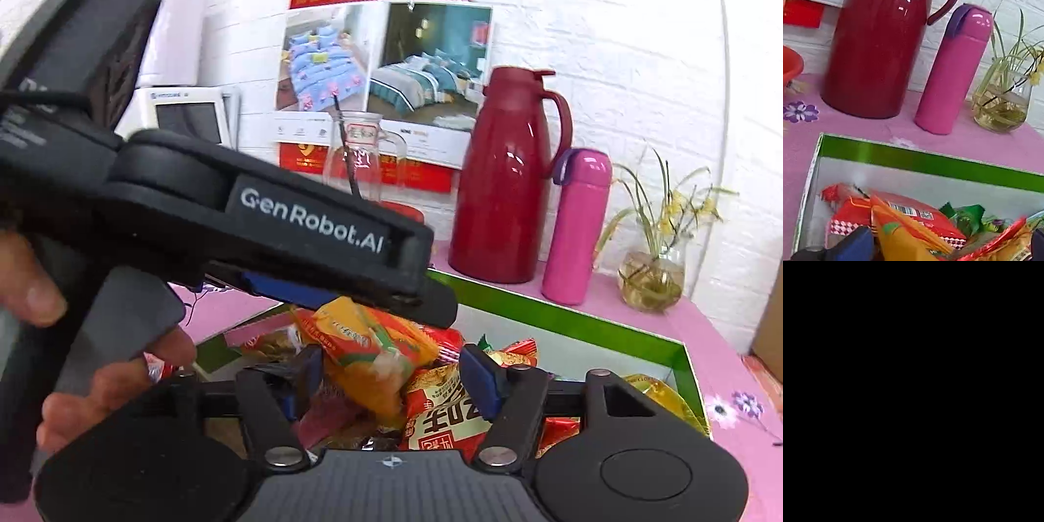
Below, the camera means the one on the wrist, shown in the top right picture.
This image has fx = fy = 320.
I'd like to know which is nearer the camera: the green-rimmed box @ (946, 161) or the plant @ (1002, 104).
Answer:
the green-rimmed box
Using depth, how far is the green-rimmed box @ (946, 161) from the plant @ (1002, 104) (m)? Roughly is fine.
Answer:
Best guess: 0.30 m.
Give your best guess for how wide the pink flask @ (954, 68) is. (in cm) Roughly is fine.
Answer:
About 6 cm.
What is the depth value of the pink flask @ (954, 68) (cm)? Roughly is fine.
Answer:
It's roughly 43 cm from the lens.
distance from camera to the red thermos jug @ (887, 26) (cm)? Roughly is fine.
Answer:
That's 40 cm.
